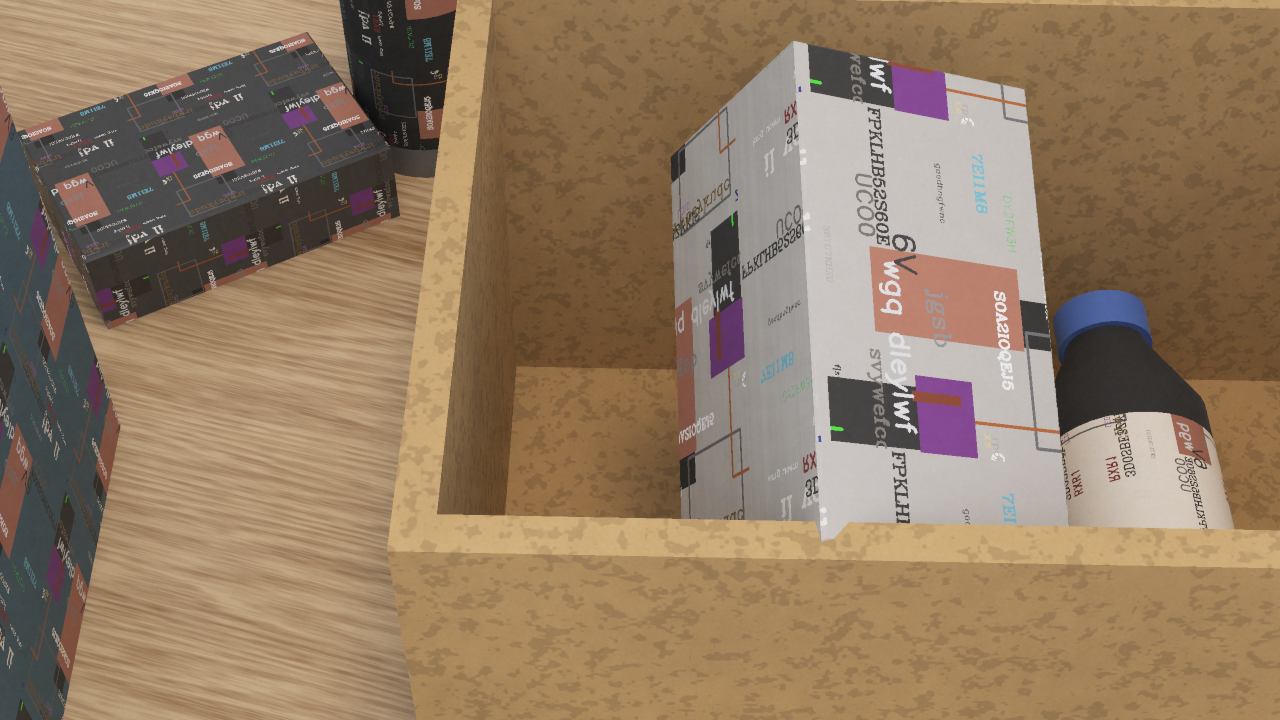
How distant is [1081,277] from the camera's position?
22.84 inches

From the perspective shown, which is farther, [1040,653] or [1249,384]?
[1249,384]

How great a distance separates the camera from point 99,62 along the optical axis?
727mm

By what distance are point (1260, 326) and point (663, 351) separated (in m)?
0.208

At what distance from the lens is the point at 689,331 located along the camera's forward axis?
0.448 metres

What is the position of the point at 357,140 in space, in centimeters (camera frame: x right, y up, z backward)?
(-10.6, 8.2, -64.5)

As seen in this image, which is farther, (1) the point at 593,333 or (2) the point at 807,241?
(1) the point at 593,333

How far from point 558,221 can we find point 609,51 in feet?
0.242

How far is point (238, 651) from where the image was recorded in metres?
0.547

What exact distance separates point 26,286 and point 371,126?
17.9cm

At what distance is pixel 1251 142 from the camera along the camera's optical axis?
53.2 cm

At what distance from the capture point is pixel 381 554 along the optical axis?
57.1 cm

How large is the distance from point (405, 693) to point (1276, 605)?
27.0 cm

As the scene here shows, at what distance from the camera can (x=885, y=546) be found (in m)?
0.373

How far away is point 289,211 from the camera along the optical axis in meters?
0.638

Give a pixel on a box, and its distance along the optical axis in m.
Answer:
(210, 177), 0.631 m

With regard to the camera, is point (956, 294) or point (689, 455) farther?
point (689, 455)

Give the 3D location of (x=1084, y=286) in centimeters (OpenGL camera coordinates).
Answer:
(15.0, 2.5, -58.4)
